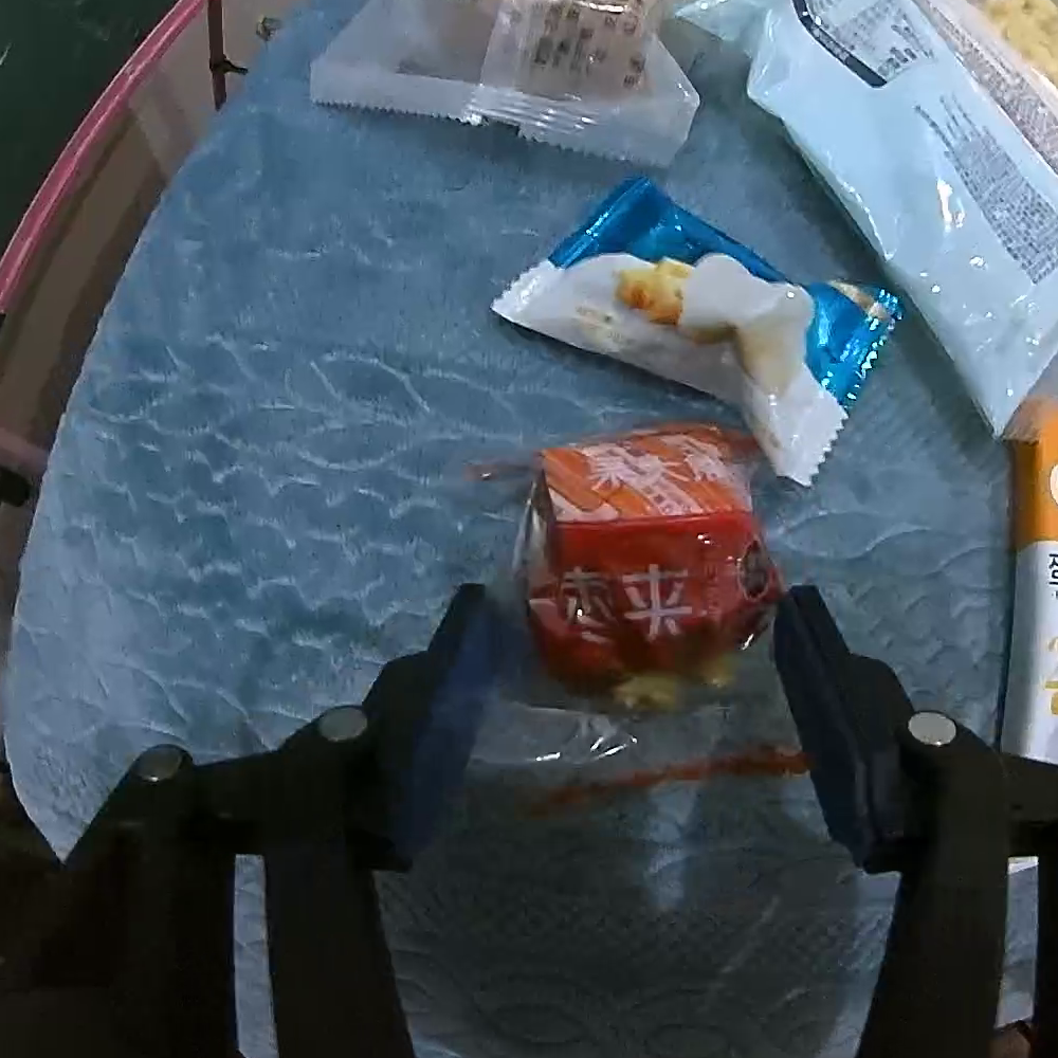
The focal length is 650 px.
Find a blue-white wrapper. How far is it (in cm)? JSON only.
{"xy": [646, 285], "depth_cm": 12.5}
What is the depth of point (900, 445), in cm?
14.7
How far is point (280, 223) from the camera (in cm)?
14.2
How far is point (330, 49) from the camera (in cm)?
14.5
